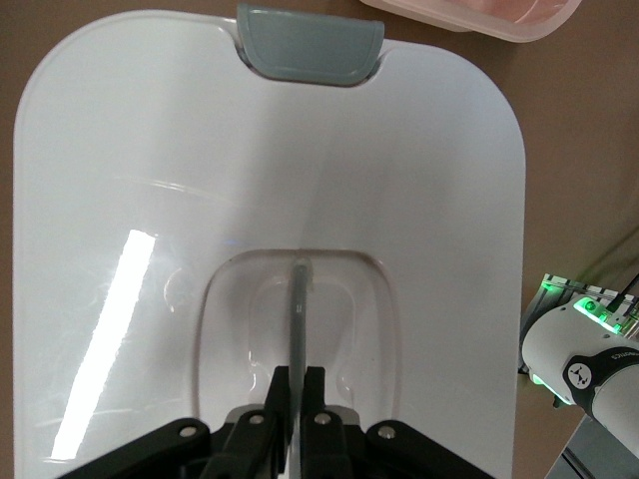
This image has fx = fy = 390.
Give me the depth of pixel 248,207.
A) 114 mm
B) 176 mm

B

Say how far pixel 359,130 is from pixel 108,35.
A) 215 mm
B) 108 mm
C) 54 mm

B

How far away does pixel 359,130 sit from the point where this was shot?
A) 262 mm
B) 389 mm
C) 119 mm
D) 176 mm

D

How far is pixel 119,300 from where the picture was taken?
A) 168 mm
B) 107 mm
C) 414 mm
D) 264 mm

A

Say the depth of pixel 108,35.
A) 148 mm
B) 518 mm
C) 277 mm
D) 79 mm

A

At what distance from the camera does pixel 63,313 appear?
A) 78 mm
B) 160 mm

B

Checking: how far is pixel 30,443 from my camera right now?
A) 161 mm
B) 75 mm
C) 35 mm
D) 347 mm

A

